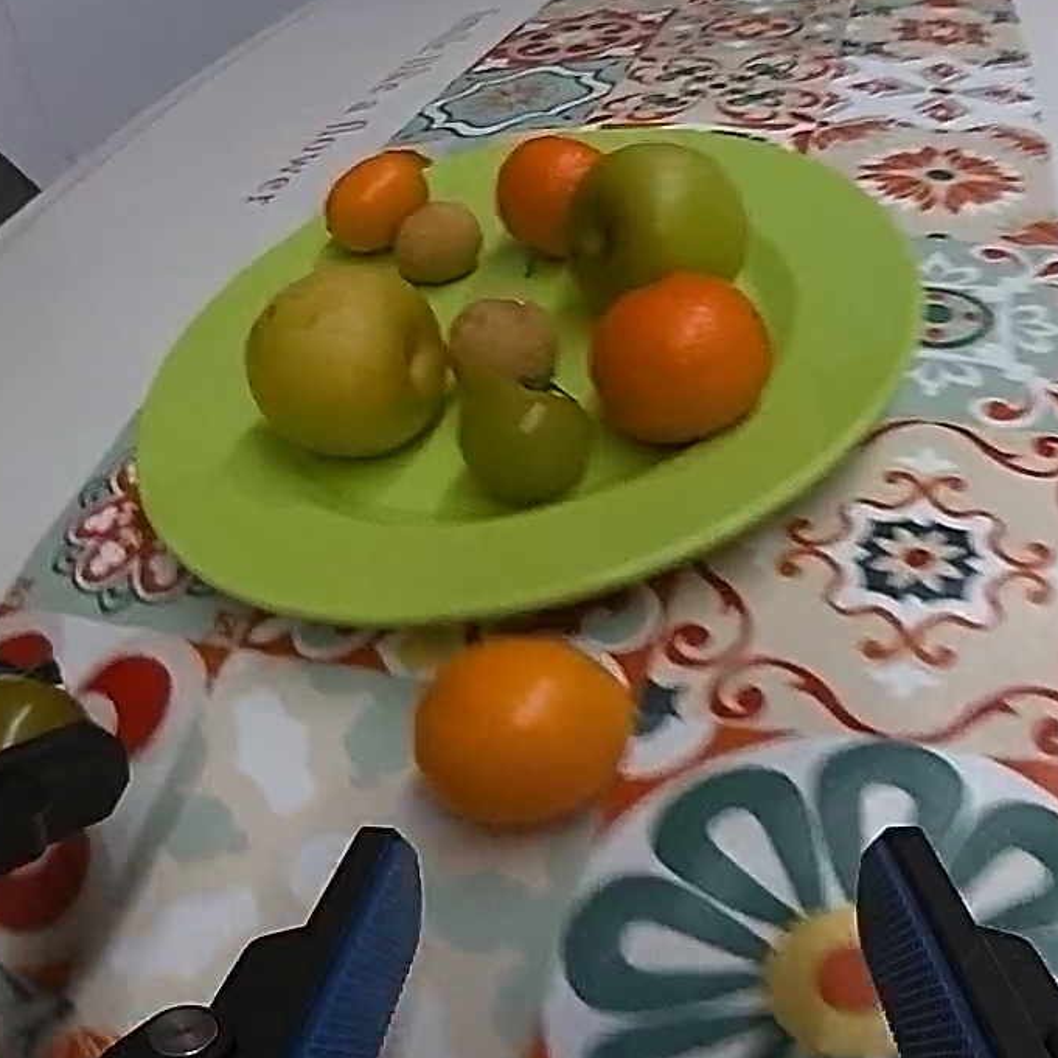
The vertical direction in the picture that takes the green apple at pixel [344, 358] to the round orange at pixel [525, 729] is down.
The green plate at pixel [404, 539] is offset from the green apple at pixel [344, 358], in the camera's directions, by 2 centimetres right, 4 centimetres down and 1 centimetre back.
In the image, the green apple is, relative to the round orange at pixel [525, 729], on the left.
